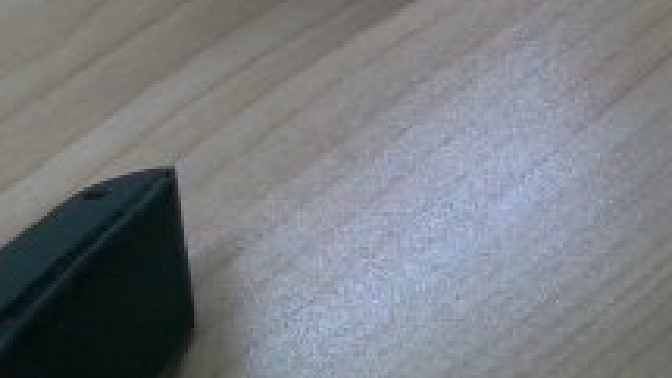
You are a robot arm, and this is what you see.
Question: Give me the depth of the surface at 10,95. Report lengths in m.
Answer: 0.125 m, roughly.

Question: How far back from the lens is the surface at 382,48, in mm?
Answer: Maybe 118 mm.

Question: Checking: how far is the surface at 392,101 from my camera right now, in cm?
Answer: That's 11.4 cm.

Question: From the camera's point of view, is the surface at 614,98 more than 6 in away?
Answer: no

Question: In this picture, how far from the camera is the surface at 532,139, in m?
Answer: Estimated at 0.107 m.

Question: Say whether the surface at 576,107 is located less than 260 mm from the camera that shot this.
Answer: yes

